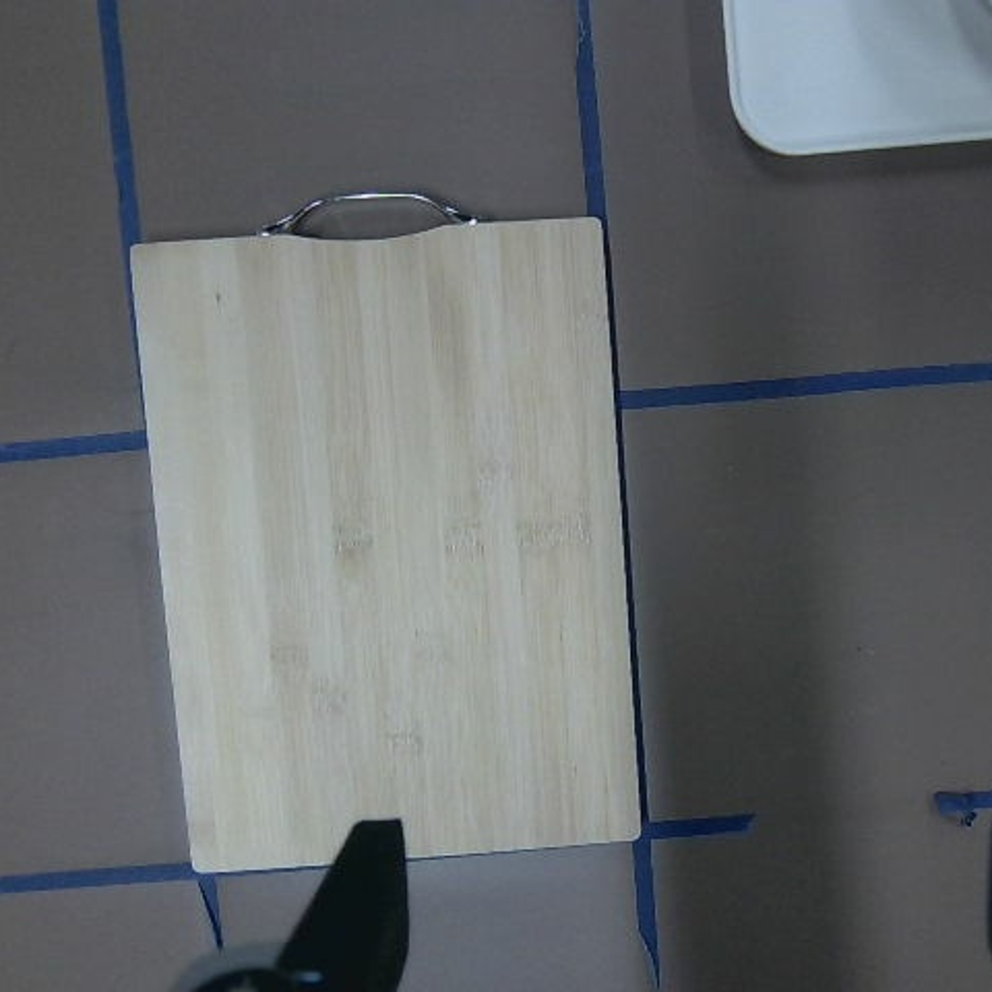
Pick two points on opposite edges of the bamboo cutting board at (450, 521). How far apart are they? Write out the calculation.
True span: about 24.6 cm
Opposite edges: (158, 545), (623, 508)
Apparent span = sqrt((623 - 158)^2 + (545 - 508)^2) = 466 px
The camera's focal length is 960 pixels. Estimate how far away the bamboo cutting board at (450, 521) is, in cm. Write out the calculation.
Depth = focal length * true span / apparent span = 960 * 24.6 / 466 = 50.7 cm
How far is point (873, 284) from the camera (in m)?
0.51
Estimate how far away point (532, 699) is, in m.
0.52
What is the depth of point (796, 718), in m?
0.53
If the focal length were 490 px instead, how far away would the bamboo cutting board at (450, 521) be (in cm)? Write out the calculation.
Depth = focal length * true span / apparent span = 490 * 24.6 / 466 = 25.9 cm
